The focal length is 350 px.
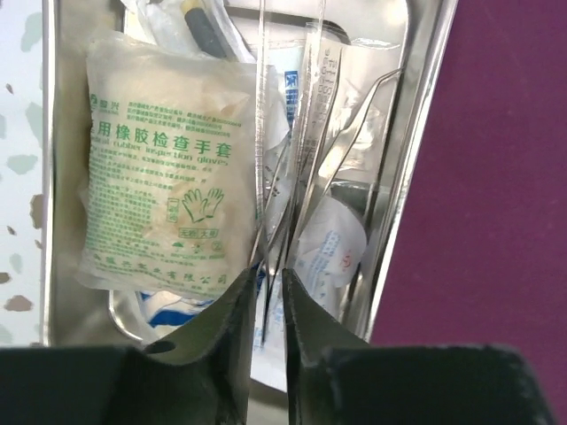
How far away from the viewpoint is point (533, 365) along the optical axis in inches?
7.40

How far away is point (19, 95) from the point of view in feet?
0.642

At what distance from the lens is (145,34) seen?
0.177 meters

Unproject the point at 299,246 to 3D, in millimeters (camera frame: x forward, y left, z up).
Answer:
(177, -5, -16)

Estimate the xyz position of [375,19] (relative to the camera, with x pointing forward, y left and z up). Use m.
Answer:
(0.162, -0.041, 0.093)

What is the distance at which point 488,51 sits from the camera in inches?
6.24

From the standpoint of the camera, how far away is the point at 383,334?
0.642ft

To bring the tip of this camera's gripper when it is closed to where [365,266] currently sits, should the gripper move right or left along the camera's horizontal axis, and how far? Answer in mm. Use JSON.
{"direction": "right", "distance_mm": 49}

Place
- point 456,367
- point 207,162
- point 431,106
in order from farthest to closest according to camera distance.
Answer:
point 431,106 > point 207,162 > point 456,367

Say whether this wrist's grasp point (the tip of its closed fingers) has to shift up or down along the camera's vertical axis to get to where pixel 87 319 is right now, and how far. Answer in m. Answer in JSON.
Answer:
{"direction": "down", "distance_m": 0.035}

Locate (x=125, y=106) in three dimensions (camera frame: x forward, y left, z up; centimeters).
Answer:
(14.3, 6.9, 4.6)

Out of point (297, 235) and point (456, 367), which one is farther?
point (297, 235)

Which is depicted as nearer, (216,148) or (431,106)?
(216,148)

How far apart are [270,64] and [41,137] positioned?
0.142 m

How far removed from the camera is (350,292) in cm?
19.3

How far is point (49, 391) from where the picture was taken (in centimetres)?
3.1

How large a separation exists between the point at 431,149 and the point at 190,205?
0.393ft

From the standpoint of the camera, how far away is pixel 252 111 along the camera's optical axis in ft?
0.491

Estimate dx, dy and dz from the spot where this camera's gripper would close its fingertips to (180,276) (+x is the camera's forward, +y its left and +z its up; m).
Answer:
(0.012, 0.042, -0.004)

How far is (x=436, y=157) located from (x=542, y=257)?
7.6 cm

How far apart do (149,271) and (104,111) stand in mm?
74

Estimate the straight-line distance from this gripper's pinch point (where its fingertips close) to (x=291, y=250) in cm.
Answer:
3.1

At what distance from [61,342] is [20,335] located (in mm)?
82

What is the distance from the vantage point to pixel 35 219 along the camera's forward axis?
8.34 inches

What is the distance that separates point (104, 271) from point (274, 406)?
4.64 inches

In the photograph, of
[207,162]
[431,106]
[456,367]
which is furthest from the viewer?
[431,106]
